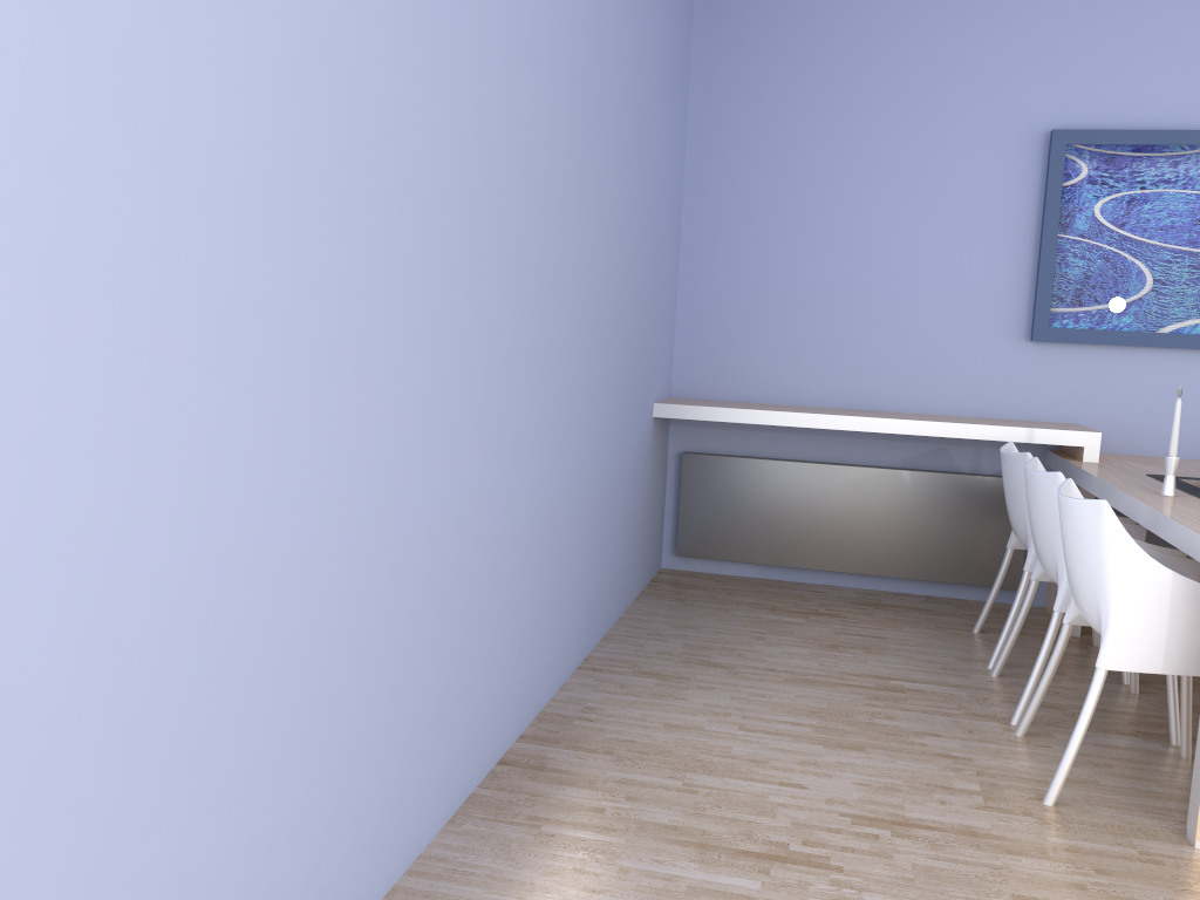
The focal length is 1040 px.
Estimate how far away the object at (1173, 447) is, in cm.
327.3
